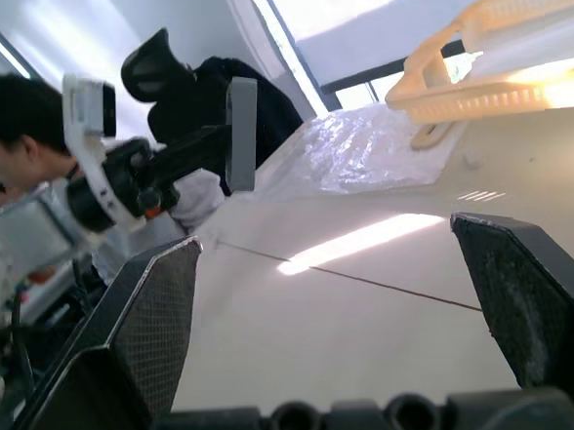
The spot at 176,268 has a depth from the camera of 0.089 meters.
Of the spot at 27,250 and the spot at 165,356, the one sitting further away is the spot at 27,250.
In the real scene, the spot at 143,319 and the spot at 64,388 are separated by 0.016 meters, point to point.
